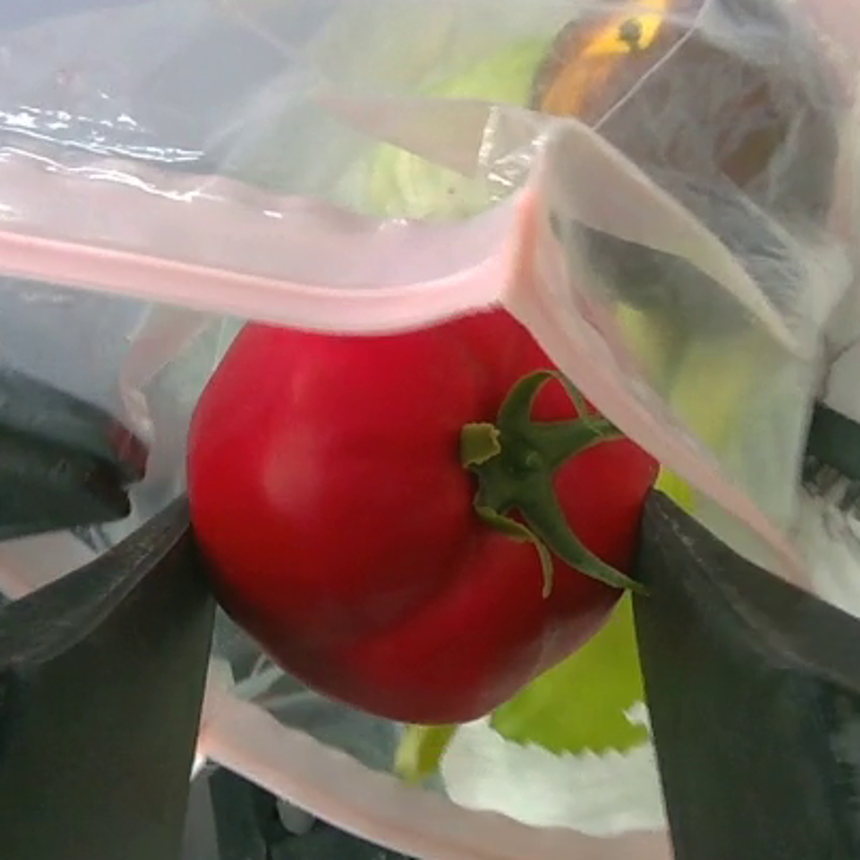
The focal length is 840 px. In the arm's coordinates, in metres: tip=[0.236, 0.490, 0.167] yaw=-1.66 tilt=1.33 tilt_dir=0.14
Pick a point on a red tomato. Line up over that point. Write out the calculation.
Red tomato: at (350, 550)
Going straight down, the gripper lands at: (433, 510)
Offset right in the picture ≈ 0.019 m (measured in the arm's xy plane; from this camera angle, the point appears left of the landing spot)
Offset up in the picture ≈ -0.015 m
Picture right, in the arm's axes = (cos(yaw), sin(yaw)) = (cos(-1.66), sin(-1.66)) = (-0.089, -0.996)
Picture up, in the arm's axes = (-sin(yaw), cos(yaw)) = (0.996, -0.089)
Move = offset right · picture right + offset up · picture up = 0.019 · (-0.089, -0.996) + (-0.015) · (0.996, -0.089) = (-0.017, -0.018) m
Target = tip + move = (0.236, 0.490) + (-0.017, -0.018) = (0.219, 0.472) m
Length of the move = √((-0.017)² + (-0.018)²) = 0.025 m
Already lined up (within 0.02 m)? 0.025 ≥ 0.02, so no
